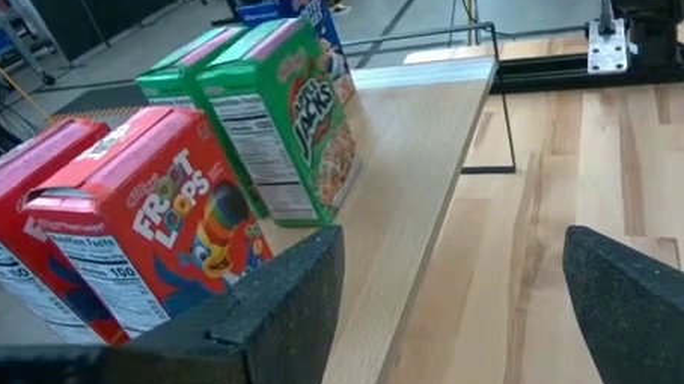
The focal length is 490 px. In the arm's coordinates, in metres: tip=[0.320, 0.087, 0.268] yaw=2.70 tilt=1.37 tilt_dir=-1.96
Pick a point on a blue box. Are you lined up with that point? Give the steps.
Blue box: pixel (302, 0)
Going straight down, the gripper lands: below the image
Gap right in the image ≈ -0.107 m
Gap up in the image ≈ 0.340 m
Image right, in the arm's axes = (cos(yaw), sin(yaw)) = (cos(2.70), sin(2.70)) = (-0.904, 0.427)
Image up, in the arm's axes = (-sin(yaw), cos(yaw)) = (-0.427, -0.904)
Move = gap right * image right + gap up * image up = -0.107 * (-0.904, 0.427) + 0.340 * (-0.427, -0.904) = (-0.048, -0.353) m
Target = tip + move = (0.320, 0.087) + (-0.048, -0.353) = (0.272, -0.266) m
Length of the move = sqrt((-0.048)^2 + (-0.353)^2) = 0.356 m
Lined up (within 0.02 m)? 0.356 >= 0.02, so no
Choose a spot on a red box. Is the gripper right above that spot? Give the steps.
Red box: pixel (143, 214)
Going straight down, the gripper lands: below the image
Gap right in the image ≈ -0.130 m
Gap up in the image ≈ 0.077 m
Image right, in the arm's axes = (cos(yaw), sin(yaw)) = (cos(2.70), sin(2.70)) = (-0.904, 0.427)
Image up, in the arm's axes = (-sin(yaw), cos(yaw)) = (-0.427, -0.904)
Move = gap right * image right + gap up * image up = -0.130 * (-0.904, 0.427) + 0.077 * (-0.427, -0.904) = (0.085, -0.125) m
Target = tip + move = (0.320, 0.087) + (0.085, -0.125) = (0.405, -0.038) m
Length of the move = sqrt(0.085^2 + (-0.125)^2) = 0.151 m
Lined up (within 0.02 m)? 0.151 >= 0.02, so no
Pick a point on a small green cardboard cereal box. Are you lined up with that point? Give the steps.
Small green cardboard cereal box: pixel (267, 88)
Going straight down, the gripper lands: below the image
Gap right in the image ≈ -0.101 m
Gap up in the image ≈ 0.181 m
Image right, in the arm's axes = (cos(yaw), sin(yaw)) = (cos(2.70), sin(2.70)) = (-0.904, 0.427)
Image up, in the arm's axes = (-sin(yaw), cos(yaw)) = (-0.427, -0.904)
Move = gap right * image right + gap up * image up = -0.101 * (-0.904, 0.427) + 0.181 * (-0.427, -0.904) = (0.014, -0.207) m
Target = tip + move = (0.320, 0.087) + (0.014, -0.207) = (0.334, -0.120) m
Length of the move = sqrt(0.014^2 + (-0.207)^2) = 0.207 m
Lined up (within 0.02 m)? 0.207 >= 0.02, so no
